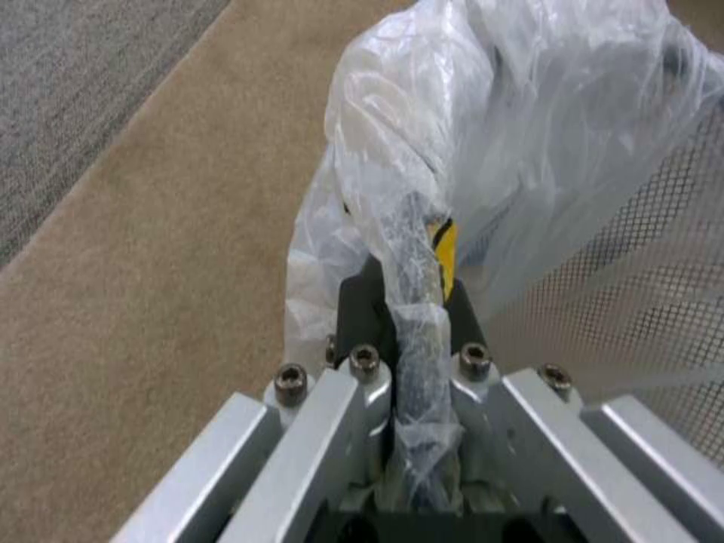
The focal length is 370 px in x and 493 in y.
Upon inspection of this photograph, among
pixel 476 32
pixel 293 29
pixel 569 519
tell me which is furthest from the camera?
pixel 293 29

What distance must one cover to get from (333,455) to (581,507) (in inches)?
1.78

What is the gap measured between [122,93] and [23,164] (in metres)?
0.125

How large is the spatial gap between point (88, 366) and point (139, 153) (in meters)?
0.198

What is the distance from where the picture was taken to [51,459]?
29.5 centimetres

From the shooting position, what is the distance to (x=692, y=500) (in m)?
0.061

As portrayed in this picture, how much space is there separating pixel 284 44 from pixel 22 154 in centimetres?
34.2

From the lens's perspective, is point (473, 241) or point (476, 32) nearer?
point (476, 32)

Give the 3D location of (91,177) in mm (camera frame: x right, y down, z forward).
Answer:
(-304, -80, 403)

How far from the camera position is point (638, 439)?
0.231ft

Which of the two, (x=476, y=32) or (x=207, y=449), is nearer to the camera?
(x=207, y=449)

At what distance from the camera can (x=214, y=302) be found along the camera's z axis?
0.371m

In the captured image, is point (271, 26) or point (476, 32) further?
point (271, 26)

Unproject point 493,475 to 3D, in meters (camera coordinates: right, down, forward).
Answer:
(0.033, 0.038, 0.090)

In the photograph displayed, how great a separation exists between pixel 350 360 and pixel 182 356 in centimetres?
30.5

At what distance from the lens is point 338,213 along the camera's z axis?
0.439 feet

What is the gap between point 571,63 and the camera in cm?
13.2

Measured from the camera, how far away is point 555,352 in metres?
0.236

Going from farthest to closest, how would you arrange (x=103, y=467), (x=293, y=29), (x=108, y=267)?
1. (x=293, y=29)
2. (x=108, y=267)
3. (x=103, y=467)

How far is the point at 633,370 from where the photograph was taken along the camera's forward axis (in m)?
0.212

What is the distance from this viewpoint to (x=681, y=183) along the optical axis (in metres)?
0.168

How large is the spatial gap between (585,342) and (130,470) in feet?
1.160

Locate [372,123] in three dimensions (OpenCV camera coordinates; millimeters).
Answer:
(3, -32, 103)
